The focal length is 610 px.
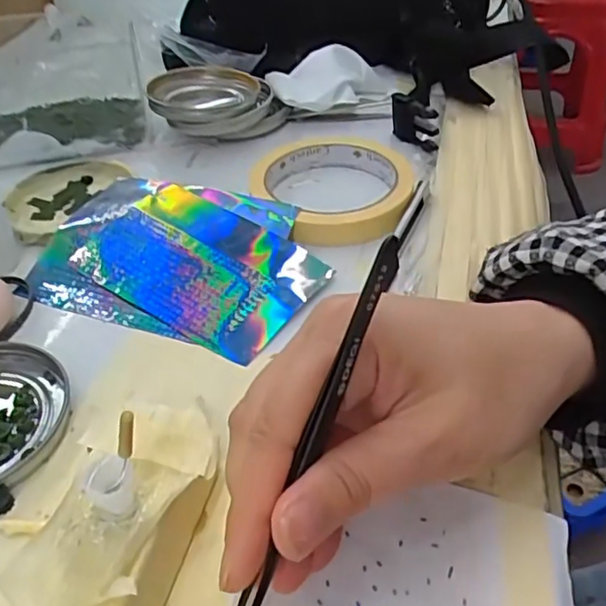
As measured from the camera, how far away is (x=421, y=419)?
0.181 metres

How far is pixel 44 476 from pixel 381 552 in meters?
0.131

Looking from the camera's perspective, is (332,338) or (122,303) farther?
(122,303)

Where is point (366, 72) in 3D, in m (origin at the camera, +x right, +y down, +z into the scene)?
(0.050, -0.181, 0.481)

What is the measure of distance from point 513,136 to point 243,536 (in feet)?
1.159

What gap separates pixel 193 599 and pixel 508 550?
0.351ft

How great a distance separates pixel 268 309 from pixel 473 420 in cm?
13.7

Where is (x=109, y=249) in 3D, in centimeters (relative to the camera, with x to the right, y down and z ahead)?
(-10.5, -2.9, 33.1)

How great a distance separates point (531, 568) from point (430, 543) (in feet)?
0.112

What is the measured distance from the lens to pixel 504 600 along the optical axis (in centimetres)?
19.7

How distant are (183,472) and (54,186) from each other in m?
0.264

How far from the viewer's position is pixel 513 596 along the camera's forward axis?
7.81 inches

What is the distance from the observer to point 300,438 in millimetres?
173

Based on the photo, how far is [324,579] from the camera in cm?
20.3

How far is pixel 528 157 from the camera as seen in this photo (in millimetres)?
412

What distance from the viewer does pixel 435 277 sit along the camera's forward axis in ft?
1.026

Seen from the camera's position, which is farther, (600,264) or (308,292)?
(308,292)

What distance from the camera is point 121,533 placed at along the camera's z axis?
183 mm

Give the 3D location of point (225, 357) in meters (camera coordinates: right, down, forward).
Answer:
(-0.036, 0.025, 0.282)

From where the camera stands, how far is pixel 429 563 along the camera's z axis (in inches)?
8.11

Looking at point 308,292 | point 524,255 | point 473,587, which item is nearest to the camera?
point 473,587

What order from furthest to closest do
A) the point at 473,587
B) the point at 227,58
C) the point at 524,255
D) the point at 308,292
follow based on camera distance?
the point at 227,58 → the point at 308,292 → the point at 524,255 → the point at 473,587

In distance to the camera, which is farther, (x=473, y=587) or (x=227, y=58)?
(x=227, y=58)
